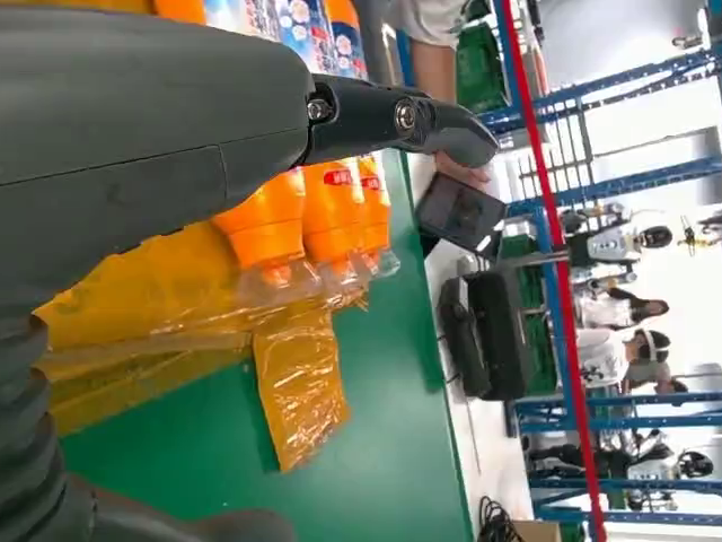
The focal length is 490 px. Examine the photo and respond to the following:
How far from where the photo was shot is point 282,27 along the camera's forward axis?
0.371 metres

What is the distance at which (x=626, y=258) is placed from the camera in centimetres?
309.5

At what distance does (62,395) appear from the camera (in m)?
0.244

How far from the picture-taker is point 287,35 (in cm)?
37.4

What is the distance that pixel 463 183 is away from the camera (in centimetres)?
92.5
